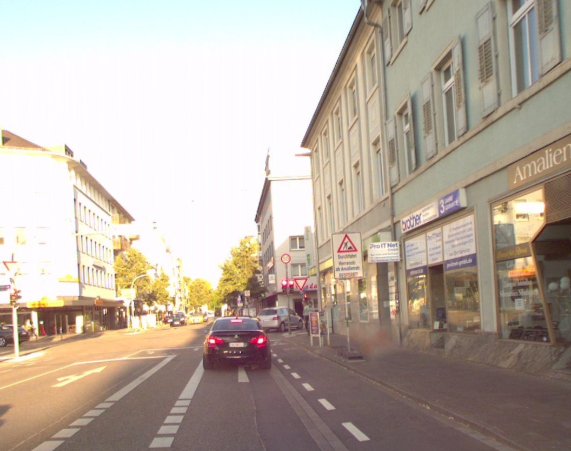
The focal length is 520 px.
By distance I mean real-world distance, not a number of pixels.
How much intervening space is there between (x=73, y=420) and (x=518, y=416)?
6.09m

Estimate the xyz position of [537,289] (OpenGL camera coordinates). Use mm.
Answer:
(5131, -1329, -11047)

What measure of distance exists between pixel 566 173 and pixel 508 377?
11.3 feet

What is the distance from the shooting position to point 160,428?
6.66 metres

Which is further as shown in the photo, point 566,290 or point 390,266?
point 390,266

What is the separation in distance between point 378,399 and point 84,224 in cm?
4946

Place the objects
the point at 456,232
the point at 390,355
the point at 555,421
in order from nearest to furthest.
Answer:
the point at 555,421
the point at 456,232
the point at 390,355

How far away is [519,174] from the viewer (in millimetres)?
9939

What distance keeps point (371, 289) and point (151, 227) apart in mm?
12104

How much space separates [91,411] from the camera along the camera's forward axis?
26.0 ft

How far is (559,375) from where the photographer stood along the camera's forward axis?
8658 mm

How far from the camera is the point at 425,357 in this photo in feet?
43.2

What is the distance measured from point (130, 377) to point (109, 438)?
664 cm

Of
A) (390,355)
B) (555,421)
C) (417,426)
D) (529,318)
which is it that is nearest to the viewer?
(555,421)

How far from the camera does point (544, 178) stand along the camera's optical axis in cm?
935

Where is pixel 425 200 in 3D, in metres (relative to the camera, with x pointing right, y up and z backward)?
(3.67, 0.58, -14.43)

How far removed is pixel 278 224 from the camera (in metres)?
60.2

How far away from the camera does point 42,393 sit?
9.97 metres

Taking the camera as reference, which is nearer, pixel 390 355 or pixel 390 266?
pixel 390 355

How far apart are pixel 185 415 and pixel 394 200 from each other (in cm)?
1130

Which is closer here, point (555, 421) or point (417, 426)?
point (555, 421)

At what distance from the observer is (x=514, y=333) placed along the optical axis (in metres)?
10.4

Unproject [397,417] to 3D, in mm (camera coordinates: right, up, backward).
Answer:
(1531, -2569, -6934)
